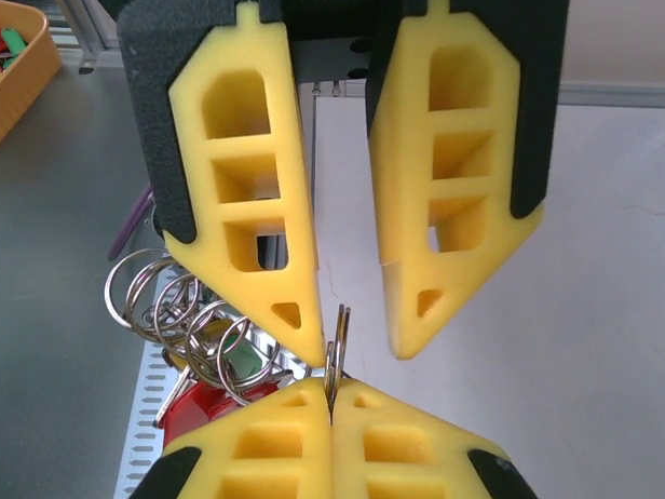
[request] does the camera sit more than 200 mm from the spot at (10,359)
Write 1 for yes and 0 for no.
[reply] 1
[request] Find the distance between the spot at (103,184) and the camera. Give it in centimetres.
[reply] about 52.5 cm
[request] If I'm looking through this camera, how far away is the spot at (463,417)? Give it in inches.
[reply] about 16.5 in
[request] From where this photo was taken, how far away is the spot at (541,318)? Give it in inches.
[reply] about 18.6 in
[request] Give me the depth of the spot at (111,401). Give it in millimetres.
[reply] about 409 mm
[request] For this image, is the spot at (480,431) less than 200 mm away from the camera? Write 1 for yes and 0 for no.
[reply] 0
